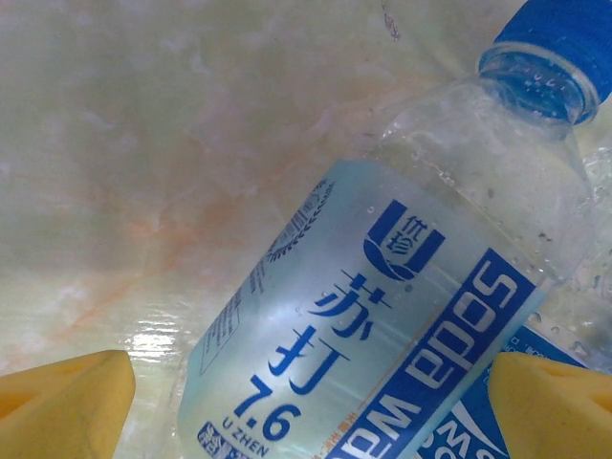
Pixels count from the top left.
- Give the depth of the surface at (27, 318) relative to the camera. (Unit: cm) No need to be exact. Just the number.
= 12
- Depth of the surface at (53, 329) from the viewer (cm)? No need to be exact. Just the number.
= 12
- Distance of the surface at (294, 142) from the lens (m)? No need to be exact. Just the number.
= 0.12
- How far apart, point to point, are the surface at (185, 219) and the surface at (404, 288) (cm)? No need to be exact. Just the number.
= 7
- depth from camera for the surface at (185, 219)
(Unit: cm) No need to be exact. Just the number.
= 12
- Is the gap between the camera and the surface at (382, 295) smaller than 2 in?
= No
